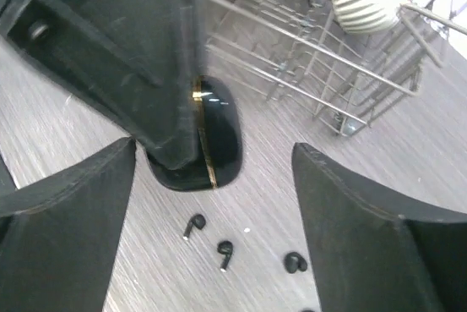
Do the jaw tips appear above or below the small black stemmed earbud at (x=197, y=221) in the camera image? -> above
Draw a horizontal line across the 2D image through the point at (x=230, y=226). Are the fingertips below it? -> no
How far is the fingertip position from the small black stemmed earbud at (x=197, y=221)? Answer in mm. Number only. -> 251
